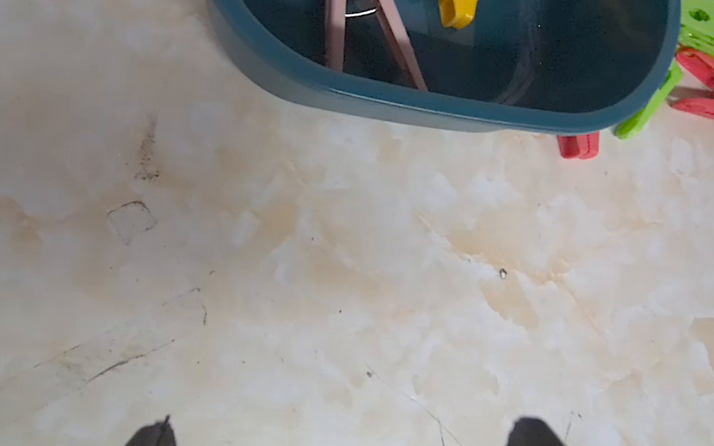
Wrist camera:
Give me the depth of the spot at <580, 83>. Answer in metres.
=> approx. 0.211 metres
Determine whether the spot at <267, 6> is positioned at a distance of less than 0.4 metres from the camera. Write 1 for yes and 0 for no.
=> 1
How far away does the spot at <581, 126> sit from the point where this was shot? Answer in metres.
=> approx. 0.172 metres
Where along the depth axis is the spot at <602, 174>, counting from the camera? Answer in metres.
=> approx. 0.257 metres
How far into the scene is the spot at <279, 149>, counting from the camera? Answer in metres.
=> approx. 0.209 metres
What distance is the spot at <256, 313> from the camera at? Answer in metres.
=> approx. 0.204 metres
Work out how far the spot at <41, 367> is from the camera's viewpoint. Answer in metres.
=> approx. 0.182 metres
